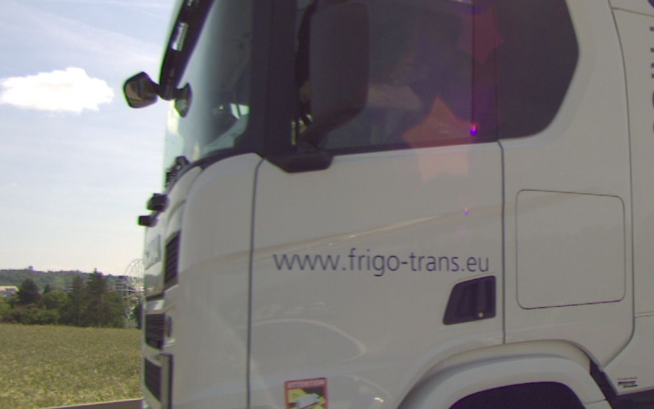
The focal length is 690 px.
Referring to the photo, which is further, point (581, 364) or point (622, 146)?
point (622, 146)

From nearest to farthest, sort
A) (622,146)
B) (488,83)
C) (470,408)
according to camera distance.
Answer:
(470,408) → (488,83) → (622,146)

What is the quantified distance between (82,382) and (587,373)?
13.6 metres

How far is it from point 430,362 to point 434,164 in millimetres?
913

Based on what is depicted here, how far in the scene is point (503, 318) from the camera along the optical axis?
10.0 feet

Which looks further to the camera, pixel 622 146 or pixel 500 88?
pixel 622 146

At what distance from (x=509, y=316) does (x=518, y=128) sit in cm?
86

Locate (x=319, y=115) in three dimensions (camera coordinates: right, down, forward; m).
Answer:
(-0.03, -0.58, 4.96)

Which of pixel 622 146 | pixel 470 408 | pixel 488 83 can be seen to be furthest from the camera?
pixel 622 146

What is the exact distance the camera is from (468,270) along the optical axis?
10.0 ft

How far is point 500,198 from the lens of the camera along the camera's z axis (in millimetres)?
3119

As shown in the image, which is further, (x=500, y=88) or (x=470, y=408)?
(x=500, y=88)

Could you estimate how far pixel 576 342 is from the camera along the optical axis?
313 centimetres

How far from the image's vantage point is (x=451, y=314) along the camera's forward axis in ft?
10.0

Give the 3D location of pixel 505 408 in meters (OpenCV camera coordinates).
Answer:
(0.81, 0.89, 2.99)

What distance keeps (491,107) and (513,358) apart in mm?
1123

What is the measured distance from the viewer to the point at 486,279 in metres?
3.08

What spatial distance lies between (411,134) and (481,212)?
0.78 meters

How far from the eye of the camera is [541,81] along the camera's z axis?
3079 millimetres

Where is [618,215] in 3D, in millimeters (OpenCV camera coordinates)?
(1451, 39, 3273)

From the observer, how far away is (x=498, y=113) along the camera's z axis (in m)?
3.19

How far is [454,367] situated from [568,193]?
0.98m

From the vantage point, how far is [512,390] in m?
3.01
